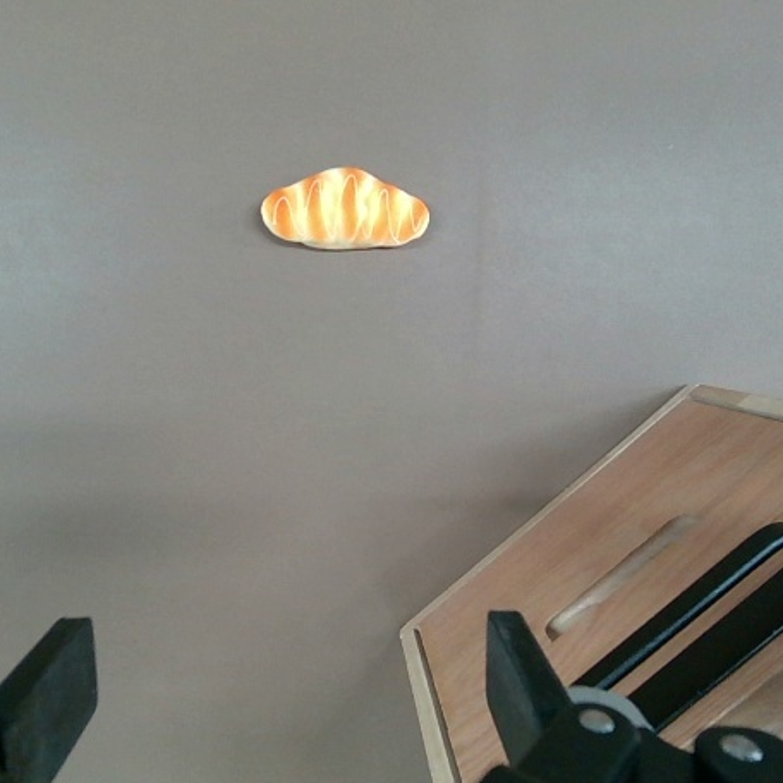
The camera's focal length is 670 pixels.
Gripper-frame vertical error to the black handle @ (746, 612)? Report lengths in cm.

down by 8.9

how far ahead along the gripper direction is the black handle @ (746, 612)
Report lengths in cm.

15.1

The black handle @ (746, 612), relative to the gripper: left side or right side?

right

